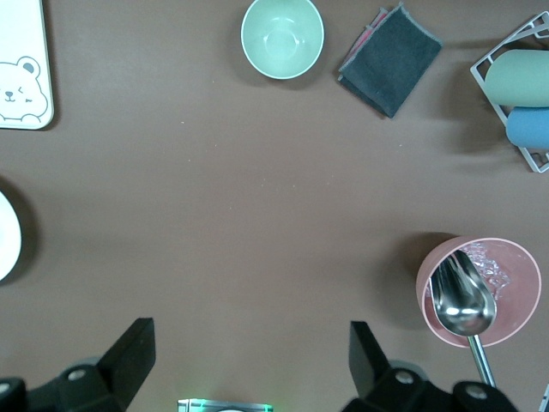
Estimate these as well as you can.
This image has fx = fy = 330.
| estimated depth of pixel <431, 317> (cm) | 56.9 |
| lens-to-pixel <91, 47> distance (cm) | 52.3 |
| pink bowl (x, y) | <515, 257> |
